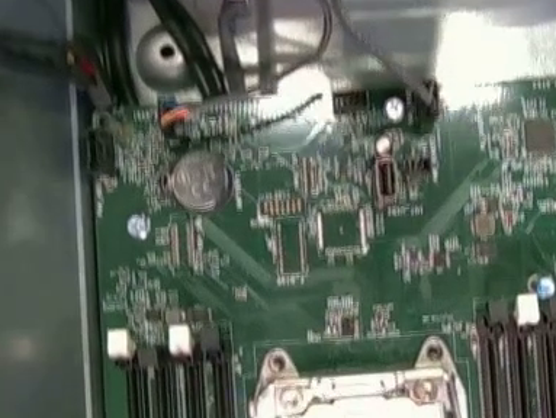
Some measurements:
**Question:** Determine the distance from the surface at (x=267, y=333) to the surface at (x=35, y=108).
[A] 179 mm
[B] 105 mm
**Answer:** [B]

**Question:** Less than 500 mm between the lens and the surface at (x=231, y=177)?
[A] Yes
[B] No
**Answer:** [A]

**Question:** Could you estimate how far the surface at (x=450, y=205) is from the camera?
[A] 202 mm
[B] 388 mm
**Answer:** [A]

**Question:** Estimate depth: the surface at (x=267, y=333).
[A] 56 mm
[B] 204 mm
[C] 388 mm
[D] 107 mm
**Answer:** [B]

